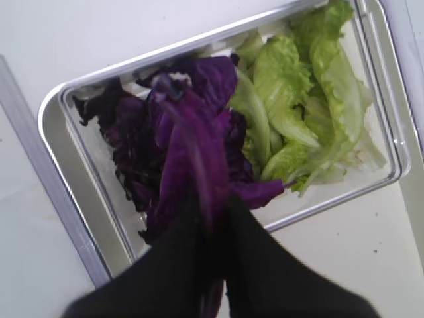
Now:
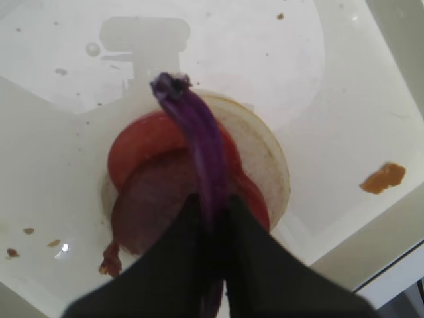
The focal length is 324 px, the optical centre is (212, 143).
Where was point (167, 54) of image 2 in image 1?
[317, 257]
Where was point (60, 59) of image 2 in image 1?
hidden
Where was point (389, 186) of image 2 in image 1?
out of view
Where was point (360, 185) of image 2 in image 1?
out of view
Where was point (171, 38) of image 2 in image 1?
[322, 250]
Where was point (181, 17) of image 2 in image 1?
[331, 242]
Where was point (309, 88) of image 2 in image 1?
[382, 291]
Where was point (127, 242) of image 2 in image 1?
out of view
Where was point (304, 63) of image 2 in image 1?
[383, 278]
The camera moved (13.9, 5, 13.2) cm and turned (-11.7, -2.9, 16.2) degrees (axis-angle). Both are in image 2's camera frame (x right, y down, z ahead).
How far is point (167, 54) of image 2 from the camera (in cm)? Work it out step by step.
Match in image 1: (317, 257)
Lens distortion: small
Without the rotation = (317, 257) rotated by (11.7, 2.9, -16.2) degrees = (349, 154)
Shift in x = 349 - 167 = 182 px
Pixels from centre = 349 - 212 = 137 px
Depth = (focal length * move right - pixels from centre * move ahead) / shift = (324 * 13.9 - 137 * 13.2) / 182 = (4503.6 - 1808.4) / 182 = 2695.2 / 182 = 14.8 cm
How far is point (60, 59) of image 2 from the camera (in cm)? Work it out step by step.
Match in image 1: hidden, so can't triangulate
Depth: about 14.3 cm
